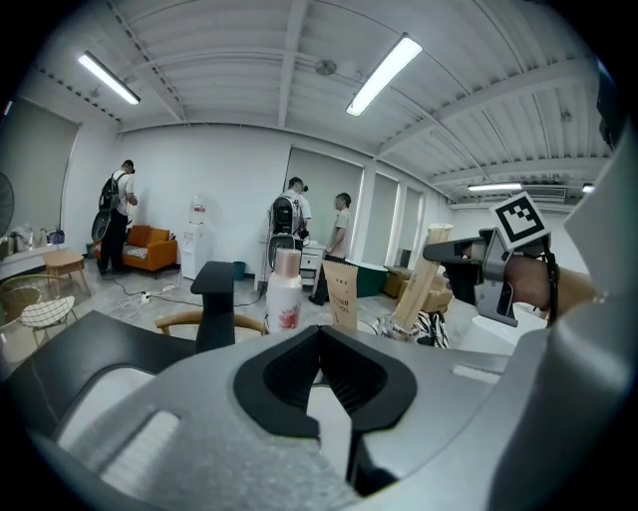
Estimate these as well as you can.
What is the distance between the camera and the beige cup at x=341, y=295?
Looks like 183 mm.
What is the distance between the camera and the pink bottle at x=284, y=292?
Looks like 165 mm.
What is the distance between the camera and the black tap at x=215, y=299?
Looks like 166 mm.
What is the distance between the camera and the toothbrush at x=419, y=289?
Looks like 239 mm.
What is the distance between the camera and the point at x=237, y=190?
Looks like 2346 mm.
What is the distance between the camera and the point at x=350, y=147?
Looks like 2542 mm.
